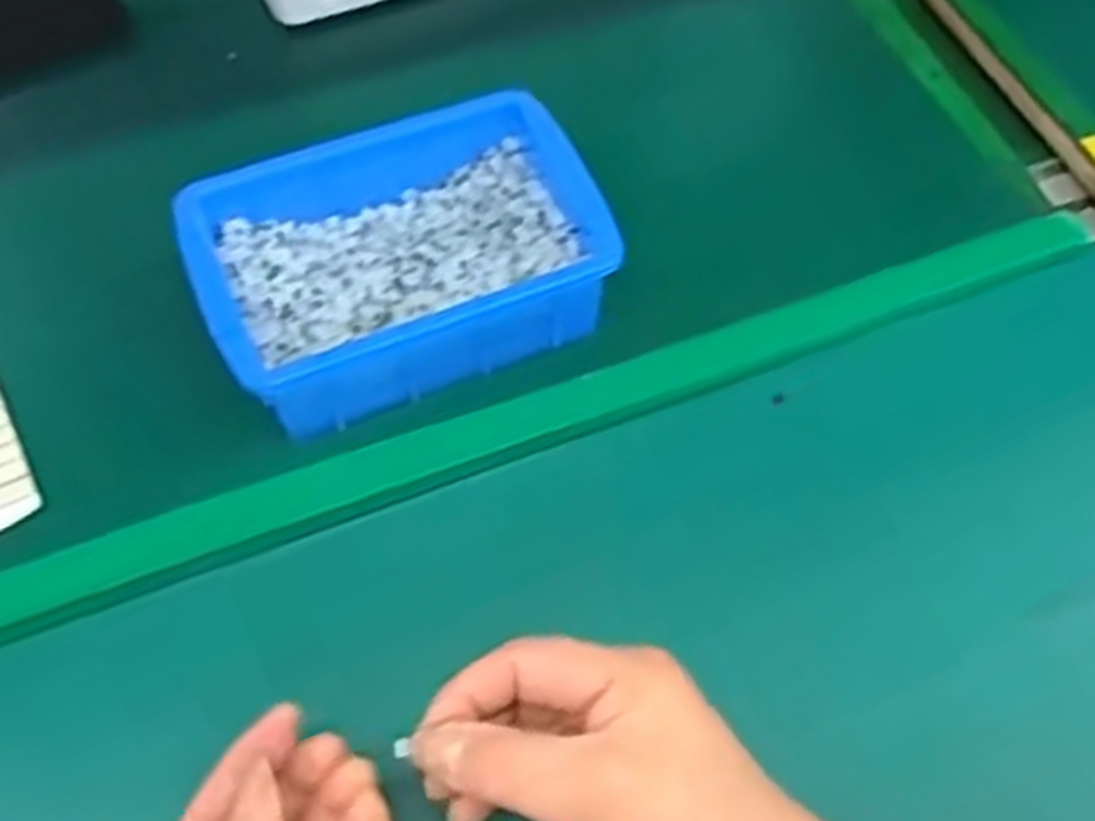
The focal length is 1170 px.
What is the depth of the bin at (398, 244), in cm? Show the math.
Endpoints: (204, 328), (601, 194)
True size ≈ 16.4 cm
Size in the image = sqrt((601 - 204)^2 + (328 - 194)^2) = 419 px
Distance = focal length * true size / size in the image = 1170 * 16.4 / 419 = 45.8 cm
